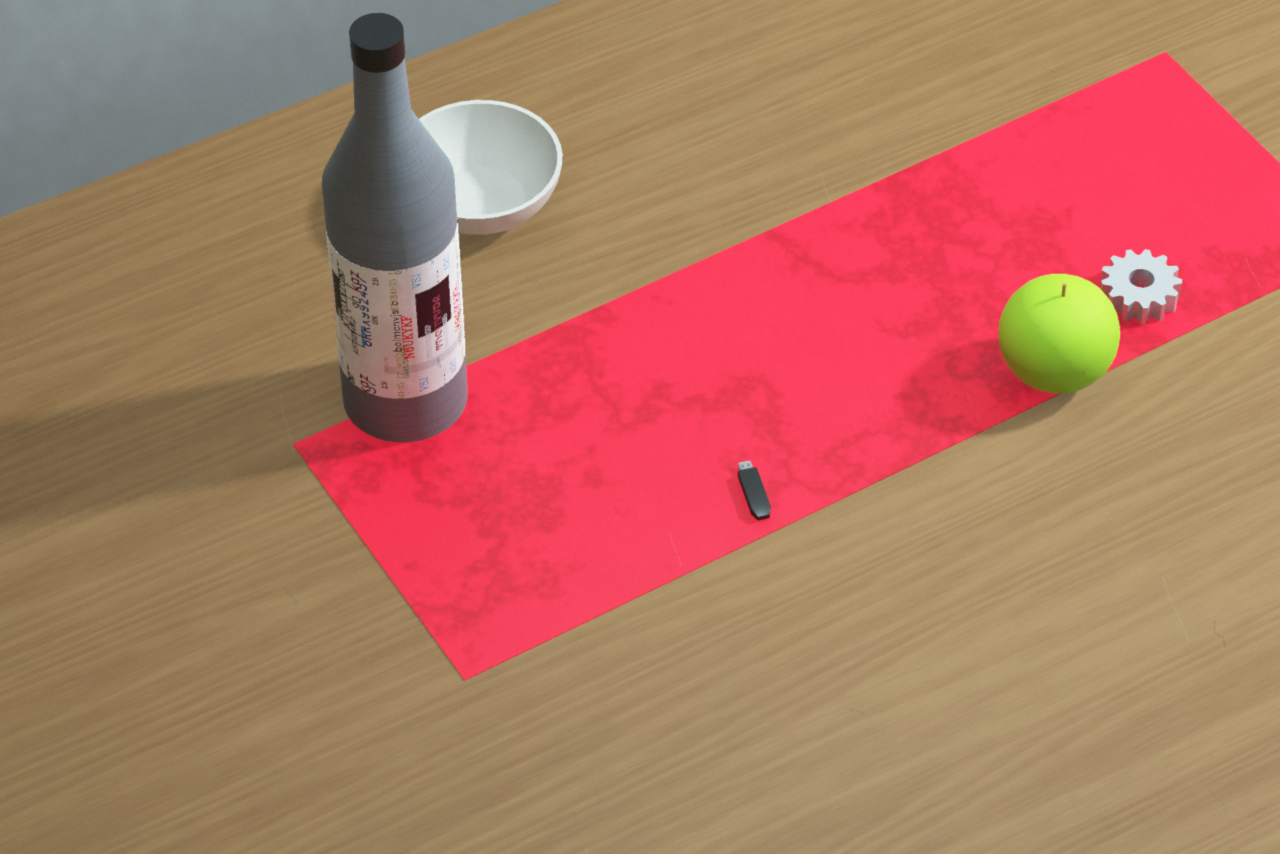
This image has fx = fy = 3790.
In this image, the depth of the gear seen at (x=1144, y=275) is roughly 2.4 m.
From the look of it, the plug seen at (x=754, y=491) is 2.2 m from the camera.
Looking through the camera, the spot at (x=246, y=222) is about 2.4 m away.
The depth of the spot at (x=659, y=563) is 2.2 m.
The camera depth at the spot at (x=175, y=199) is 2.4 m.
The bottle seen at (x=393, y=253) appears at a camera distance of 2.2 m.
Measured in 3D, the distance from the plug seen at (x=754, y=491) to the bowl seen at (x=496, y=162) is 0.3 m.
From the viewpoint of this photo, the spot at (x=1107, y=337) is 2.3 m away.
